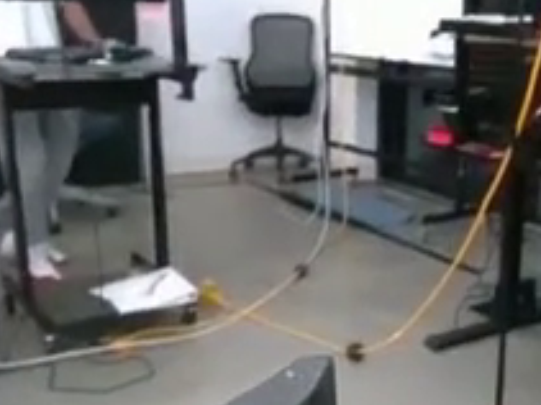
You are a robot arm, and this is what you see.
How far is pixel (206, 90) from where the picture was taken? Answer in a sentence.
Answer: The camera sees pixel (206, 90) at a depth of 540.0 cm.
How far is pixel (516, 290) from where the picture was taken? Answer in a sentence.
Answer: The camera sees pixel (516, 290) at a depth of 310.8 cm.
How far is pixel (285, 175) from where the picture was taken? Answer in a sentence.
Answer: The camera sees pixel (285, 175) at a depth of 532.0 cm.
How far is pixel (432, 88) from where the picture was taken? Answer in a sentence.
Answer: The camera sees pixel (432, 88) at a depth of 465.4 cm.
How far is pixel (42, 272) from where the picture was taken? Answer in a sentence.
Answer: The camera sees pixel (42, 272) at a depth of 348.8 cm.
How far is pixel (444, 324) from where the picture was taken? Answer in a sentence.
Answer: The camera sees pixel (444, 324) at a depth of 308.8 cm.
